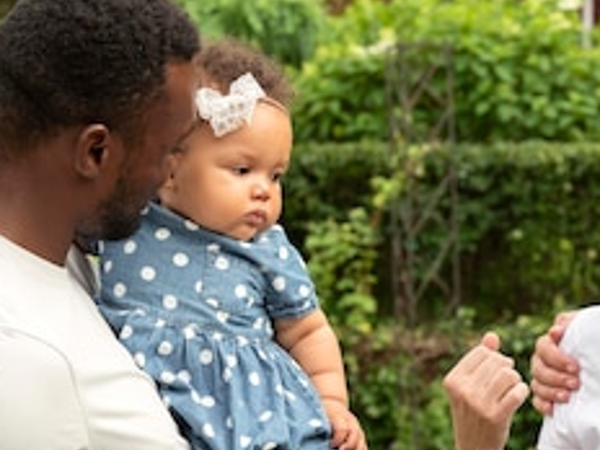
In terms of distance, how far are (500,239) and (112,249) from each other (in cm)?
794

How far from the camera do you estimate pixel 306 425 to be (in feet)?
7.03

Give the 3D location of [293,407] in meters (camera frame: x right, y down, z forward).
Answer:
(-0.01, 0.23, 2.17)

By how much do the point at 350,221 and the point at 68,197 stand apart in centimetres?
810

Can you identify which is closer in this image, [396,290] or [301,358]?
[301,358]

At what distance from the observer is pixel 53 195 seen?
181 cm

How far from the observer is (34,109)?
5.83 feet

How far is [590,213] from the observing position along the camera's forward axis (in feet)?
31.9

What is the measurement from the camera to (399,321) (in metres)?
9.71

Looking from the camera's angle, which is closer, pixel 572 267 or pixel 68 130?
pixel 68 130

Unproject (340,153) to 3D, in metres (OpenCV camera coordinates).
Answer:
(0.23, -0.40, 9.80)

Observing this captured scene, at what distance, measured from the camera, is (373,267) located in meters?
10.2

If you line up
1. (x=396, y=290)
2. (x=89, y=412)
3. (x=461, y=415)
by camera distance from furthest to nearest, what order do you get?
1. (x=396, y=290)
2. (x=461, y=415)
3. (x=89, y=412)

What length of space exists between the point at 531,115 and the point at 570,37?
665 millimetres

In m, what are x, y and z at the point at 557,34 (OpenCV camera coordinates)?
(1.54, -1.14, 10.31)

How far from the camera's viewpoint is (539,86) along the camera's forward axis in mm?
10136

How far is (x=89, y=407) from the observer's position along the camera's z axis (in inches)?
69.0

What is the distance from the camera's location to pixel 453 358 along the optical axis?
946 cm

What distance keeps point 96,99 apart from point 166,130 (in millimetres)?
87

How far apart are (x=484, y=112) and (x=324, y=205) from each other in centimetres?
111

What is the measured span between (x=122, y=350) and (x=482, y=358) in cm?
90

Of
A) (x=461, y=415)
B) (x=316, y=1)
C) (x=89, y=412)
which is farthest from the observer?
(x=316, y=1)

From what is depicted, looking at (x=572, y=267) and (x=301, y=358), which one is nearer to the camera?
(x=301, y=358)
